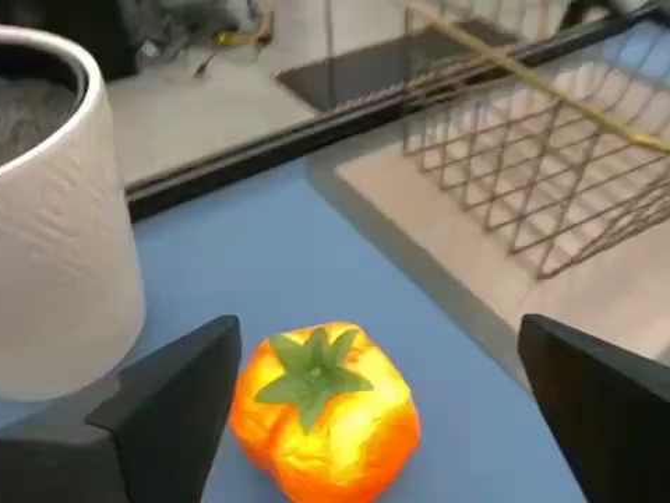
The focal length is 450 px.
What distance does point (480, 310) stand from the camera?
277 mm

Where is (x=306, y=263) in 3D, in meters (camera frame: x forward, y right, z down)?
(0.297, -0.019, 0.008)

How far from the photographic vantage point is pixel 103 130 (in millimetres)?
171

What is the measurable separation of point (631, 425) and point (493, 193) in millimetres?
296

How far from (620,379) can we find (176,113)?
6.782 feet

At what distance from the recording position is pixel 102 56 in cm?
205.0

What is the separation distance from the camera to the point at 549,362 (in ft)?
0.303

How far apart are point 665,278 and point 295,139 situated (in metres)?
0.286

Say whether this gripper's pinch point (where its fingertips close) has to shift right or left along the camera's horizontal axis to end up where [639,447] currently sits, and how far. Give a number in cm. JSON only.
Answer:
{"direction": "right", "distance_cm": 3.5}

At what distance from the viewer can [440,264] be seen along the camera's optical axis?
0.986 feet

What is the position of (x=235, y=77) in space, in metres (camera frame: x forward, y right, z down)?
(2.125, -0.467, -0.814)

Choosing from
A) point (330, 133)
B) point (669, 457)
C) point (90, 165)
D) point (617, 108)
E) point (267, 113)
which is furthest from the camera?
point (267, 113)

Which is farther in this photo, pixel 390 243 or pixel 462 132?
pixel 462 132

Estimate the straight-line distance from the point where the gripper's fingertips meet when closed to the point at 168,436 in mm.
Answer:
54

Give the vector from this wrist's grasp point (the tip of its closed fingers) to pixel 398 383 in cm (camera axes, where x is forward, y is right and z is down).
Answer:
(7.8, 1.5, 3.5)

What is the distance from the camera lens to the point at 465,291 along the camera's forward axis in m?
0.287

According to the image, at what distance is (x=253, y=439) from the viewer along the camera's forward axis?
0.584 ft

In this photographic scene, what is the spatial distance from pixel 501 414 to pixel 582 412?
16.6 cm

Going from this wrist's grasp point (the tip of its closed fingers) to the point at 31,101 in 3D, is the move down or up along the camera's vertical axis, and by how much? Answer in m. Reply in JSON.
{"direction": "up", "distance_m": 0.083}

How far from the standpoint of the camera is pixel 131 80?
2.091 m

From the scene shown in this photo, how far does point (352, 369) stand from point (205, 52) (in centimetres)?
244.9

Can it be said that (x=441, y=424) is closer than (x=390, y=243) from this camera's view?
Yes

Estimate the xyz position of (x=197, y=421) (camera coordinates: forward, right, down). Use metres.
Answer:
(0.081, -0.025, 0.031)

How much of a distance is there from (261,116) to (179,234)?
1.703m

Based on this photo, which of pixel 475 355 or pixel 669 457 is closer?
pixel 669 457

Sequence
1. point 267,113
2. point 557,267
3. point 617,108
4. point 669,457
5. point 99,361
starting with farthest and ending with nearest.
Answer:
point 267,113 > point 617,108 > point 557,267 > point 99,361 > point 669,457

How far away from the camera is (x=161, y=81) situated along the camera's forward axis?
2.089 m
